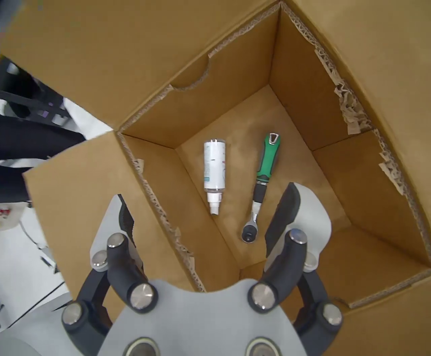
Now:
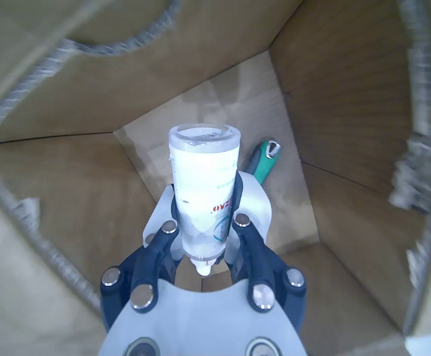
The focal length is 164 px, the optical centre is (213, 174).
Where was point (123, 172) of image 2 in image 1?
[181, 171]
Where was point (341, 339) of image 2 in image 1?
[374, 286]
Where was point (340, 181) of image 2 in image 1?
[334, 148]
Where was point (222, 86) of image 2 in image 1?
[241, 110]
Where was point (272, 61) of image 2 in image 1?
[272, 89]
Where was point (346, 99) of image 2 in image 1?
[307, 90]
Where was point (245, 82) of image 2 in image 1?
[256, 105]
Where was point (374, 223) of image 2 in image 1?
[362, 166]
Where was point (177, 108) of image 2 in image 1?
[214, 128]
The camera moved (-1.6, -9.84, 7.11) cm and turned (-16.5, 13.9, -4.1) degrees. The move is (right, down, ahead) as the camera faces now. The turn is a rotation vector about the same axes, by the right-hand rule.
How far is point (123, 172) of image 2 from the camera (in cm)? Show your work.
Same point in image 1: (181, 171)
Lens distortion: small
Corrected for the turn = (181, 171) rotated by (16.5, -13.9, 4.1) degrees = (136, 115)
Shift in y = 115 - 172 = -57 px
Pixels from centre = 115 - 174 = -59 px
Depth = (focal length · move down - pixels from centre · move ahead) / shift = (164 · (-9.84) - (-59) · 7.11) / (-57) = (-1613.76 - (-419.49)) / (-57) = -1194.27 / (-57) = 21.0 cm
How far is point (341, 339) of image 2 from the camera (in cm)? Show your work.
Same point in image 1: (374, 286)
Lens distortion: too large to triangulate
Depth by eye ≈ 15.3 cm
